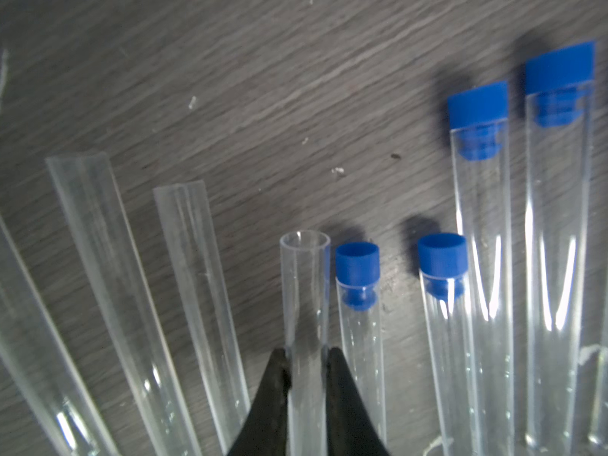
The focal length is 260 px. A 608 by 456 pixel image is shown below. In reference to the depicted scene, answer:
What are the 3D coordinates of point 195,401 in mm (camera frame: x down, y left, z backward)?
(69, 47, -109)

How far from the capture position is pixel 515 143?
0.091 metres

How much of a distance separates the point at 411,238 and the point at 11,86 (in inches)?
5.65

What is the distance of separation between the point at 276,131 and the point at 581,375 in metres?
0.164

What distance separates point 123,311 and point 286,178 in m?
0.080

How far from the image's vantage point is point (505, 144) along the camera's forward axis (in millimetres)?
89

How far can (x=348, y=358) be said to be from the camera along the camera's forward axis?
0.107m

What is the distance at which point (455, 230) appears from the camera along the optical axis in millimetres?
97

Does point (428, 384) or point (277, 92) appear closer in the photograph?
point (277, 92)

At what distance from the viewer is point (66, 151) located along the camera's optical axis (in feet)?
0.274

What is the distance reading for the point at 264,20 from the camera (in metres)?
0.078

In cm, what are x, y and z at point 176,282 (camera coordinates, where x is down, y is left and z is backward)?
(1.9, 4.9, -9.7)

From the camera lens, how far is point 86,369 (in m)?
0.103

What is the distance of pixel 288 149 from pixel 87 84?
0.068m

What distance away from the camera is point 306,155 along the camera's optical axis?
8.8 centimetres

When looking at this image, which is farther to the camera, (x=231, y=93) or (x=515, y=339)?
(x=515, y=339)
